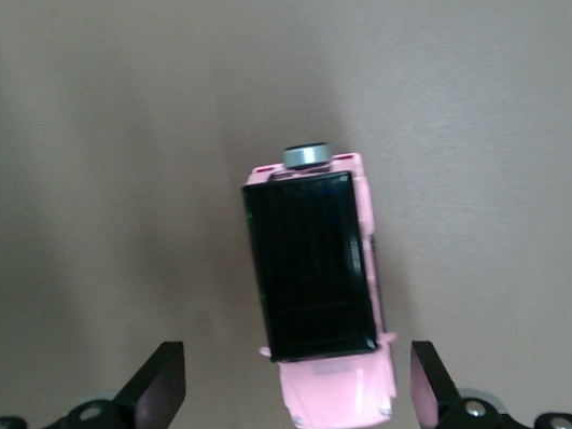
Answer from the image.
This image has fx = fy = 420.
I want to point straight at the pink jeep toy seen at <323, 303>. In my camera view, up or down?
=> up
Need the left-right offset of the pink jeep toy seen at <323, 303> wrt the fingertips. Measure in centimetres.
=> 1.0 right
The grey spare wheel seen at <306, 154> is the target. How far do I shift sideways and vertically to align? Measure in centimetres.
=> 0.3 right / 7.8 up
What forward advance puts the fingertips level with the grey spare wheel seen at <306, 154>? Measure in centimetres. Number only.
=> 1.1
